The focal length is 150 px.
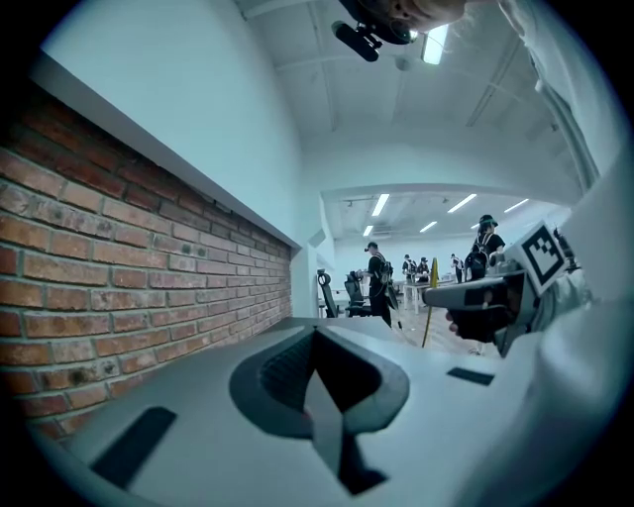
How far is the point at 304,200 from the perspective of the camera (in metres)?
1.64

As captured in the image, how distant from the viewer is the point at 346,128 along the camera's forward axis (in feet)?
5.83

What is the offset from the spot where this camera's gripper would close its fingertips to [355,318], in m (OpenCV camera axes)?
(0.288, 0.458, 0.982)

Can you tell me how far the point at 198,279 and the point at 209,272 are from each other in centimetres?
6.3

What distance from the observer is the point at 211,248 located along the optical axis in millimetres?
557

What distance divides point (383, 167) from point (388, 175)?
12.9 cm

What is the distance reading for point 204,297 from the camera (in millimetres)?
495

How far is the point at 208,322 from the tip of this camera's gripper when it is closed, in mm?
628

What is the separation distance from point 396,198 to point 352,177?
2.91 m

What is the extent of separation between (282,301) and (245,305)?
517mm

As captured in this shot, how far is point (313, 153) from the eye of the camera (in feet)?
5.82

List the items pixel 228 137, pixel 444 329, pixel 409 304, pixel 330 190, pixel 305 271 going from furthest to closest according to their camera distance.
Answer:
pixel 409 304 → pixel 444 329 → pixel 330 190 → pixel 305 271 → pixel 228 137

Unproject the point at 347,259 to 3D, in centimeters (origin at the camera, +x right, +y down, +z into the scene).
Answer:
(94.1, 21.8, 461.2)

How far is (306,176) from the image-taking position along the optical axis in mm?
1715

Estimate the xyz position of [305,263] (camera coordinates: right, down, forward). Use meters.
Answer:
(-0.118, 0.112, 1.512)

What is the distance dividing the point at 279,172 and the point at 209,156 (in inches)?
28.04

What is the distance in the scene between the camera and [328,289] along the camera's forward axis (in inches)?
67.55

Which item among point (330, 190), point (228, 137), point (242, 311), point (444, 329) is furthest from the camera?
point (444, 329)

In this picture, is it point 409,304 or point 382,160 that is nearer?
point 382,160

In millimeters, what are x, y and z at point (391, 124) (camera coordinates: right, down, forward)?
(1115, -1930, 1680)

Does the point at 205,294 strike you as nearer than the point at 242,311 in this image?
Yes

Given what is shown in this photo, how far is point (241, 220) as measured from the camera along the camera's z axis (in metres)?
0.77

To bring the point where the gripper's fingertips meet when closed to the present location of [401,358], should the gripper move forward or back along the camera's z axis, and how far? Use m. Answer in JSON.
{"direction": "back", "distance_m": 0.050}

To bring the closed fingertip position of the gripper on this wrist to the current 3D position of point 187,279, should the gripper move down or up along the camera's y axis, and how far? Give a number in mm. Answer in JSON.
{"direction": "down", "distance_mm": 42}

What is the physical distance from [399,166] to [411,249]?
12.301ft

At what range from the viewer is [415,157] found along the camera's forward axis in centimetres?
153.2

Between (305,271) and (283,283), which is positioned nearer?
(283,283)
